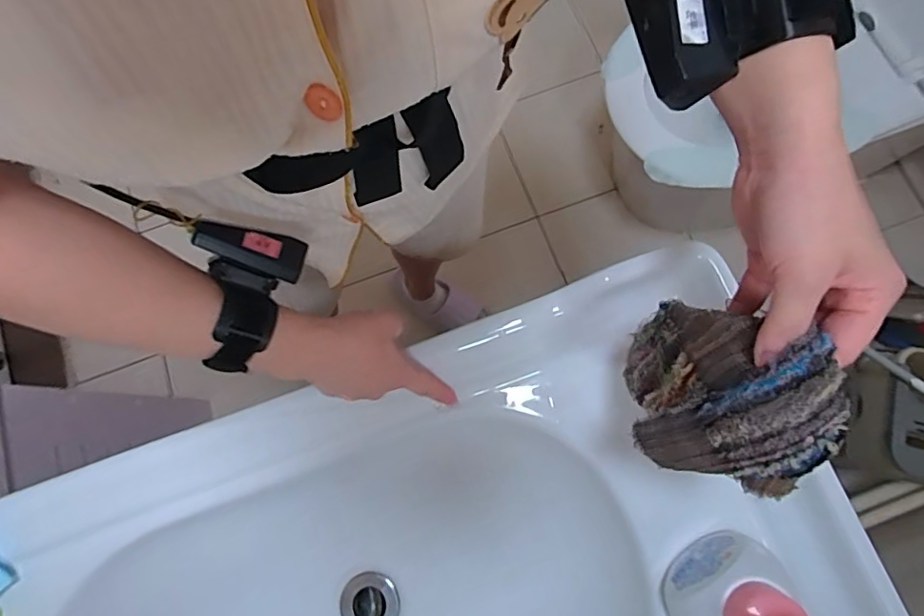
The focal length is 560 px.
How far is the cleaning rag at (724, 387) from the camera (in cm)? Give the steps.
Edge pixels: (628, 391), (848, 391)
Real size ≈ 12.1 cm
Size in the image = 848 − 628 = 220 px
Distance = focal length × real size ÷ size in the image = 560 × 12.1 ÷ 220 = 30.8 cm
